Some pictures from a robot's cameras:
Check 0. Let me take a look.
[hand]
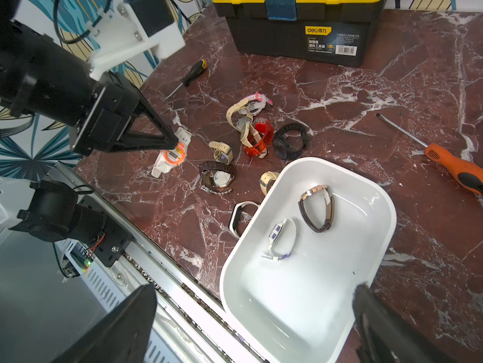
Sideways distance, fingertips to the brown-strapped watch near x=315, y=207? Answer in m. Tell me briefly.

About 0.11 metres to the right.

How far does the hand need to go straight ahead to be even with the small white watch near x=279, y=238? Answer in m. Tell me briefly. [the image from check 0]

Roughly 0.20 metres ahead of the tips.

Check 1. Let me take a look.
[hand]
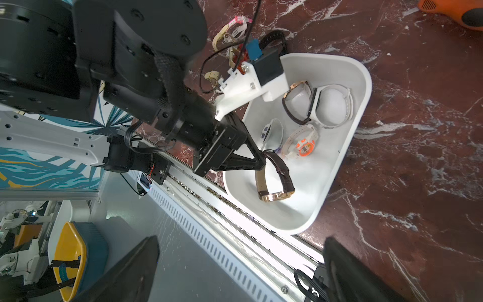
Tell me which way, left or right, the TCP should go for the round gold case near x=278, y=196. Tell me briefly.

The round gold case near x=278, y=196? right.

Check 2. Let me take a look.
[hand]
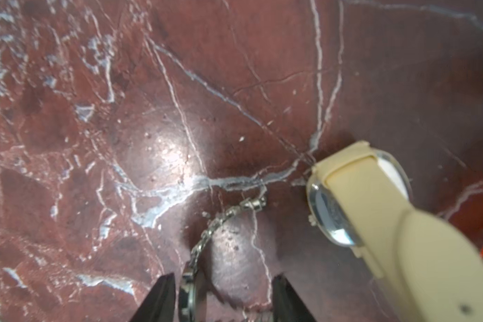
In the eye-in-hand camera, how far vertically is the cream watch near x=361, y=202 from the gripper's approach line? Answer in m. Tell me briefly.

About 0.05 metres up.

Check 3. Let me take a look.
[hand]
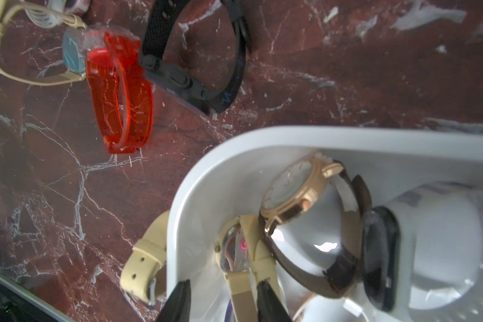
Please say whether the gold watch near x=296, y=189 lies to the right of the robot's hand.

yes

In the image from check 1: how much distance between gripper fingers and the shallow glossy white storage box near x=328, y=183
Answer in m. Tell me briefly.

About 0.16 metres straight-line.

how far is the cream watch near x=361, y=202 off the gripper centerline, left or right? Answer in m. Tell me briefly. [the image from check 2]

About 0.04 metres to the right.

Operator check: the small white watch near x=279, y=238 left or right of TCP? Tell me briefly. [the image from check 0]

My answer: right.

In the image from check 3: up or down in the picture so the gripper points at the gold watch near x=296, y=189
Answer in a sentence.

That's a move up.

